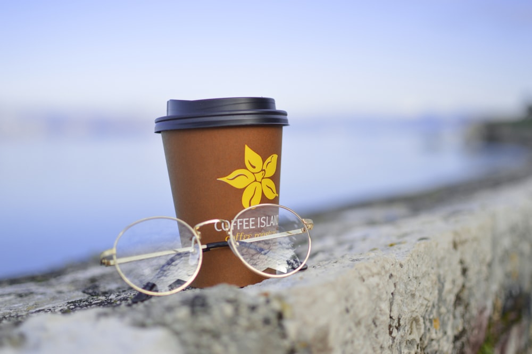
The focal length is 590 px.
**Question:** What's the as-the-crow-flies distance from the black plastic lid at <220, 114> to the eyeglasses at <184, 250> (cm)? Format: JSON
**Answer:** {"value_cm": 8.9}

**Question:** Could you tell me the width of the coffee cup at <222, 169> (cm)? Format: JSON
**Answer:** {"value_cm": 7.3}

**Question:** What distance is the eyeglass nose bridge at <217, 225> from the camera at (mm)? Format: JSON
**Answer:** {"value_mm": 384}

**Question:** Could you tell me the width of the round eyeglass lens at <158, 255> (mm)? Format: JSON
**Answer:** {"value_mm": 53}

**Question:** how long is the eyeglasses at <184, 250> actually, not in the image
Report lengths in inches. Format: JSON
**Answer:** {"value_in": 5.3}

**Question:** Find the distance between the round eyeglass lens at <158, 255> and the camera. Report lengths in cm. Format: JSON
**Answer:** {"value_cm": 36.4}

